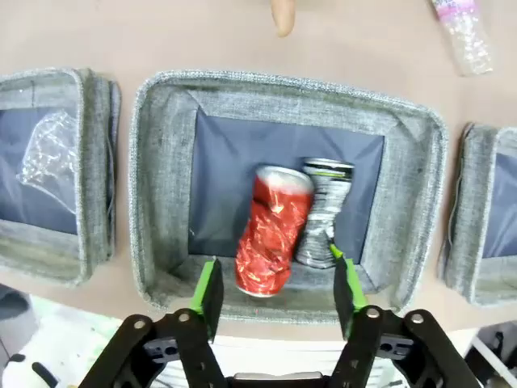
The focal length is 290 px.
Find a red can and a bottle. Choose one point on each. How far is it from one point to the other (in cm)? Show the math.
Red can: at (271, 230), depth: about 25.9 cm
Bottle: at (462, 33), depth: about 25.3 cm
Gap in the image plane: about 32.9 cm
Depth gap = 25.9 - 25.3 = 0.6 cm
Distance = sqrt(gap in the image plane^2 + depth gap^2) = sqrt(32.9^2 + 0.6^2) = 32.9 cm
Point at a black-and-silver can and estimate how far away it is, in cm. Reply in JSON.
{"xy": [322, 212], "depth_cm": 27.9}
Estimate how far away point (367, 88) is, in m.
0.298
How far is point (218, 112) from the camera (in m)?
0.292
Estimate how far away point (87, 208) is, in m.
0.246
